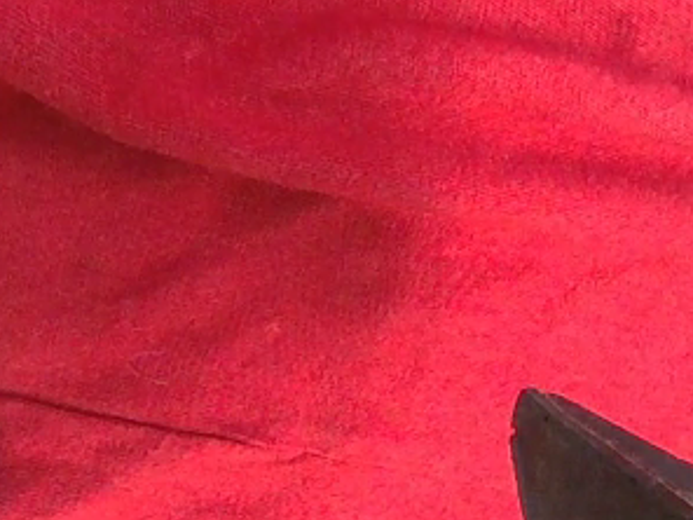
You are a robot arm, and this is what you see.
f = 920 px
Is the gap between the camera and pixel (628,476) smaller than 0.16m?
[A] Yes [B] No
A
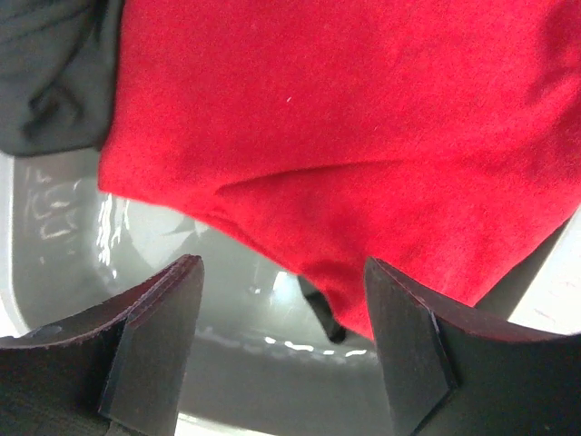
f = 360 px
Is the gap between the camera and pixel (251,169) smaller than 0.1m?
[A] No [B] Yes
A
